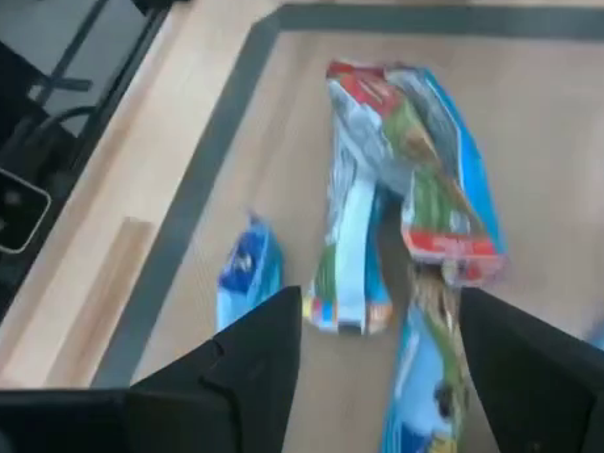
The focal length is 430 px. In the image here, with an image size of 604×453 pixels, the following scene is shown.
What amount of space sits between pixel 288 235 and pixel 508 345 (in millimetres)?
170

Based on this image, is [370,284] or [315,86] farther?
[315,86]

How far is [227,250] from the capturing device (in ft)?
0.817

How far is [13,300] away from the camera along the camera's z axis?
0.948 feet

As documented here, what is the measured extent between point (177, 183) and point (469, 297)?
223 millimetres

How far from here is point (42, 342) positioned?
0.878ft

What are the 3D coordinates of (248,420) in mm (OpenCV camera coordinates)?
(-8, 30, 65)

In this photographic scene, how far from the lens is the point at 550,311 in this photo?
0.590 feet

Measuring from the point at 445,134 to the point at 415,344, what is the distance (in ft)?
0.309

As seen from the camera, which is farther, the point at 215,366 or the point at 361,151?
the point at 361,151

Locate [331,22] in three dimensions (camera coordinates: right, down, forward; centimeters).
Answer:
(2.1, -14.0, 29.3)

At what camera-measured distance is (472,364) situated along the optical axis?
94mm

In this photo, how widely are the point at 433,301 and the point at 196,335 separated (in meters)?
0.130

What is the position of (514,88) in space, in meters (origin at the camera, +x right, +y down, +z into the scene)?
(0.119, -0.077, 0.228)

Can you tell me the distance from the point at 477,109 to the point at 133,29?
0.994 ft

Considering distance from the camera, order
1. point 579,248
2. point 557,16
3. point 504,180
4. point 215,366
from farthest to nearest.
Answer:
1. point 557,16
2. point 504,180
3. point 579,248
4. point 215,366

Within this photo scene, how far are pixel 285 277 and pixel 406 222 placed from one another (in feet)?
0.296

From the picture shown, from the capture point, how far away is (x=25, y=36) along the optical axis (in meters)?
1.742

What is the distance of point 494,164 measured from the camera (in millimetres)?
215

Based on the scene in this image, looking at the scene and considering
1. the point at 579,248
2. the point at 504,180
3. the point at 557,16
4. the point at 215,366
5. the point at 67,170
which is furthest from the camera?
the point at 67,170

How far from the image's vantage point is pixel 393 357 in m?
0.196

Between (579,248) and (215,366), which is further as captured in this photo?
(579,248)

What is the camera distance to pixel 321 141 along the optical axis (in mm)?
258
